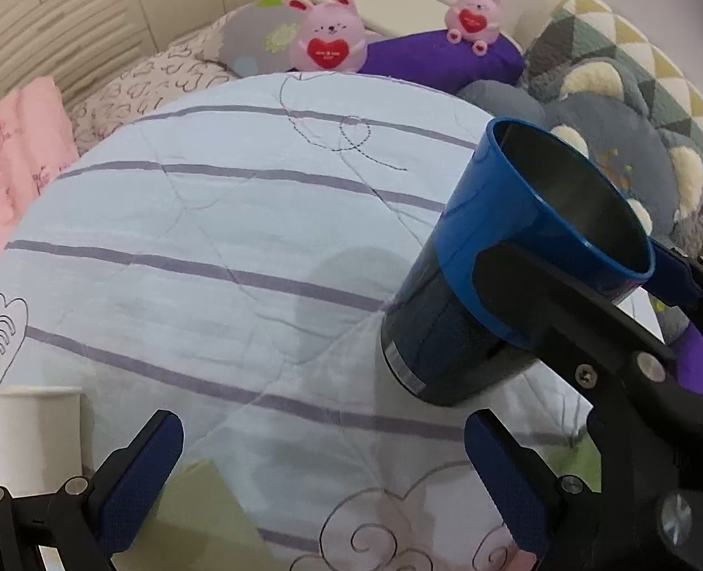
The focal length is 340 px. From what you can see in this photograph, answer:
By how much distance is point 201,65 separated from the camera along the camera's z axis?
0.886m

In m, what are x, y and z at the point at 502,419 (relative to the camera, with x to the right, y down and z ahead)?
(0.081, 0.068, 0.156)

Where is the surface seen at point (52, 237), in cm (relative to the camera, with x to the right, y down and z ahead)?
(-21.0, -4.0, 17.1)

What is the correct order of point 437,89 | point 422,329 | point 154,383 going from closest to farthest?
point 422,329 → point 154,383 → point 437,89

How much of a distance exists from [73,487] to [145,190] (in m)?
0.190

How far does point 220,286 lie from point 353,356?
7.8 centimetres

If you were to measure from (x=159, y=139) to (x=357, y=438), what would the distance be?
0.240 m

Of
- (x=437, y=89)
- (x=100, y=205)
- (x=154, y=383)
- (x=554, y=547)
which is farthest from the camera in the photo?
(x=437, y=89)

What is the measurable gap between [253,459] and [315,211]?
0.136 metres

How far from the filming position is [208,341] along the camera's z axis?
15.8cm

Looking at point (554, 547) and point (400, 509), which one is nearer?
point (554, 547)

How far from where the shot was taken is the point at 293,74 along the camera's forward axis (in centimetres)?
24.1

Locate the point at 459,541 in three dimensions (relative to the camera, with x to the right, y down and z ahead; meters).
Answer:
(0.059, 0.127, 0.130)

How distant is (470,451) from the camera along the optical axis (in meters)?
0.101

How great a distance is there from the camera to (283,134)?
8.35 inches

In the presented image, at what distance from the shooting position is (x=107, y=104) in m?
0.828

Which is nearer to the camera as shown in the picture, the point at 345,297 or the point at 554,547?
the point at 554,547

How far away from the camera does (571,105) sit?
0.494 metres

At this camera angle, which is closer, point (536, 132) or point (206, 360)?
point (536, 132)

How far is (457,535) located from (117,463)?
0.156 meters

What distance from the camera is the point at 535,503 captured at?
0.201 feet

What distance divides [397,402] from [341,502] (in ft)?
0.182

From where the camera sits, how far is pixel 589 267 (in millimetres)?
68
